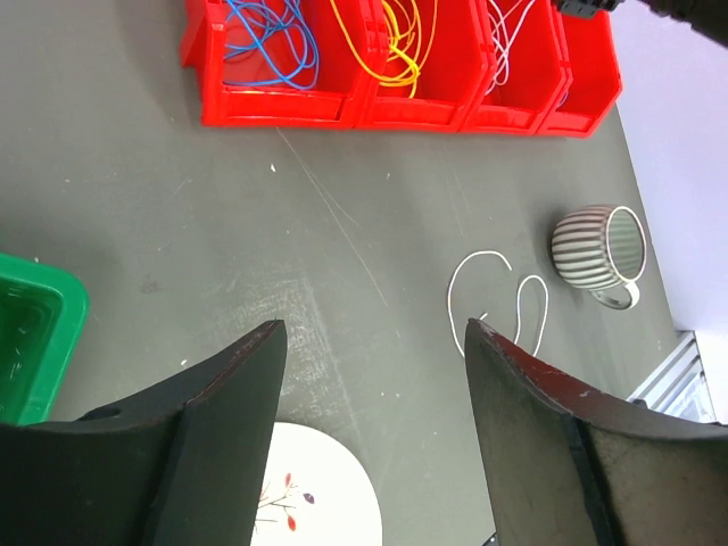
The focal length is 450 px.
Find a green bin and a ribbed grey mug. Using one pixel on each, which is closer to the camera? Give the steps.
Green bin: at (43, 300), depth ≈ 22.6 cm
Ribbed grey mug: at (597, 243), depth ≈ 48.0 cm
Depths: 22.6 < 48.0
Closer: green bin
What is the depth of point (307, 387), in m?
0.349
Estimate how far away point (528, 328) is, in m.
0.505
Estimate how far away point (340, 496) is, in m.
0.345
